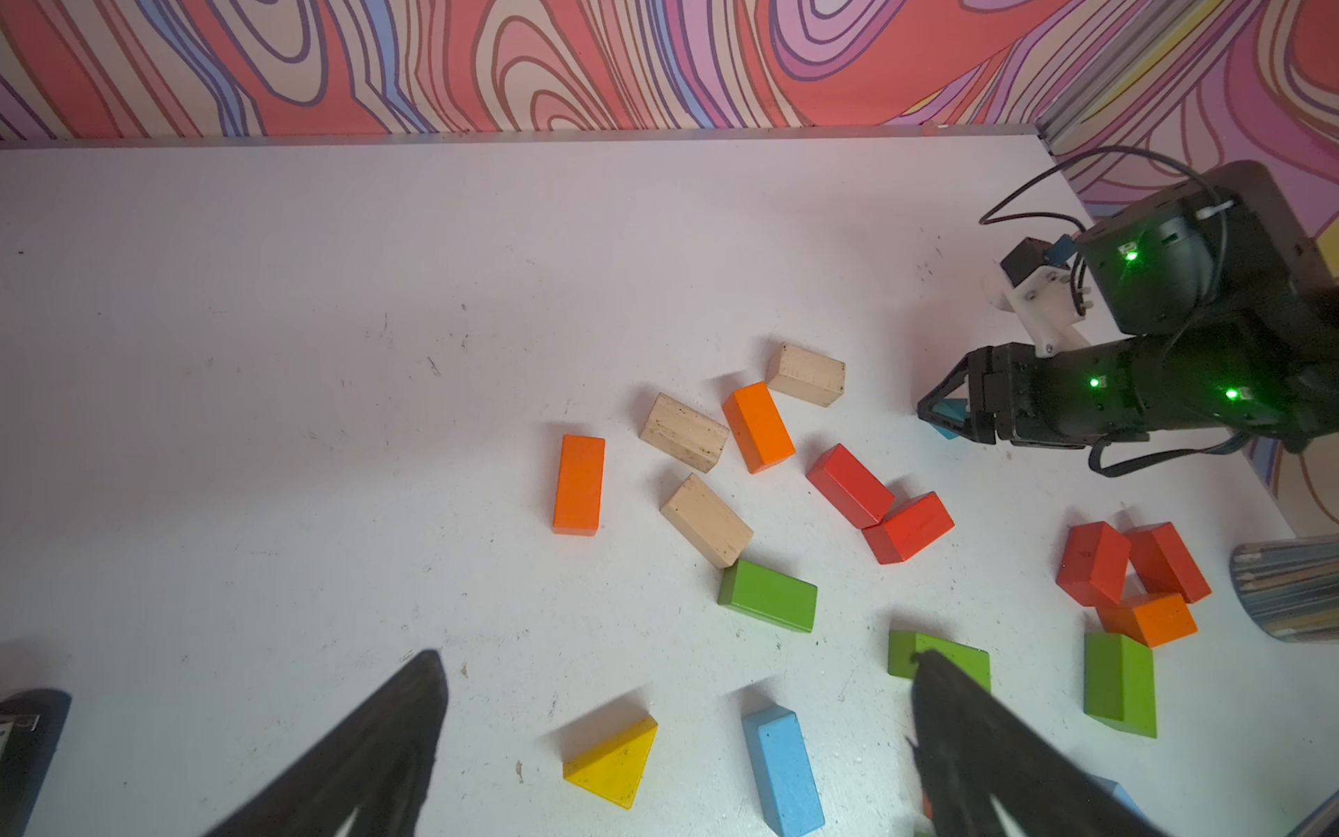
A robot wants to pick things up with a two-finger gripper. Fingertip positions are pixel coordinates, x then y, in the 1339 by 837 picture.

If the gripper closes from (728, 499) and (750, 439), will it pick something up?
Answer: No

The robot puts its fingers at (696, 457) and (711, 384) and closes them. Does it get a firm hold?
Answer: No

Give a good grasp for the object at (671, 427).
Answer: [[655, 468], [672, 391]]

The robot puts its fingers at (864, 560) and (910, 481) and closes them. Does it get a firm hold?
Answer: Yes

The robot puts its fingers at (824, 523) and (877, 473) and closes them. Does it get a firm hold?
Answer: Yes

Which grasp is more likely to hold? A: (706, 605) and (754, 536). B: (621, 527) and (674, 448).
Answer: A

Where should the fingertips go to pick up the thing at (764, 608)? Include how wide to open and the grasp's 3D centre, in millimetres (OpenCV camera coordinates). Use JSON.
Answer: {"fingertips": [[693, 584], [741, 499]], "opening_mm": 69, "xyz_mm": [34, 88, 343]}

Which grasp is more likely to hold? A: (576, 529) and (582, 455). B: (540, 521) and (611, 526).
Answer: B

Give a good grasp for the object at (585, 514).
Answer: [[543, 488], [614, 493]]

